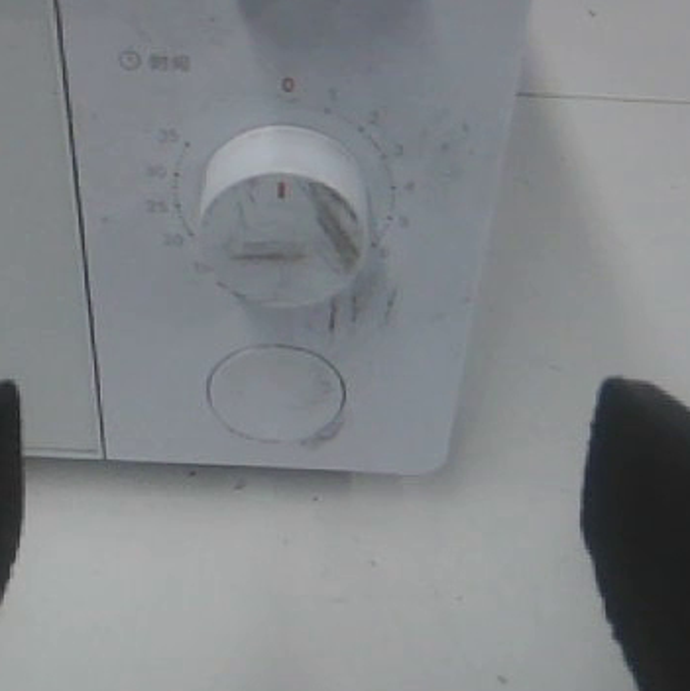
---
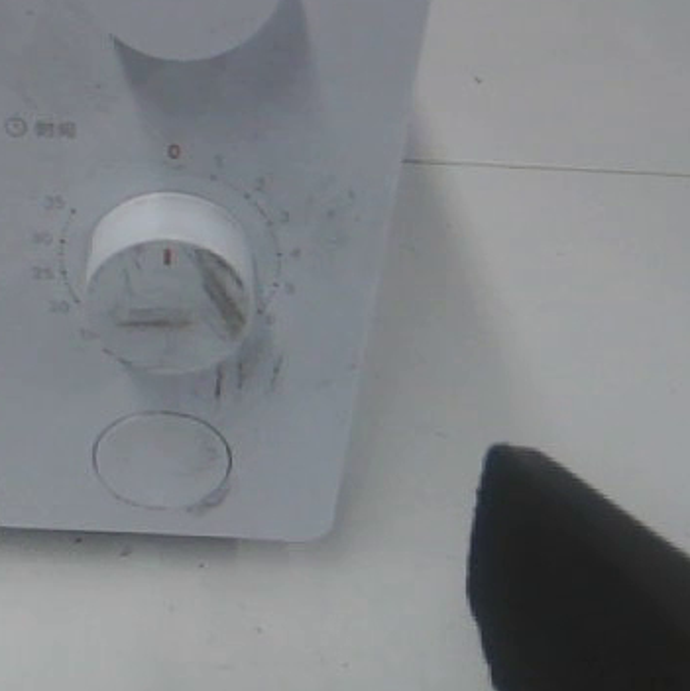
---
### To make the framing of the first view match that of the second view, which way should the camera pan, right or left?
right

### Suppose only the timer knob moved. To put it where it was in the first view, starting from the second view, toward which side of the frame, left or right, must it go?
right

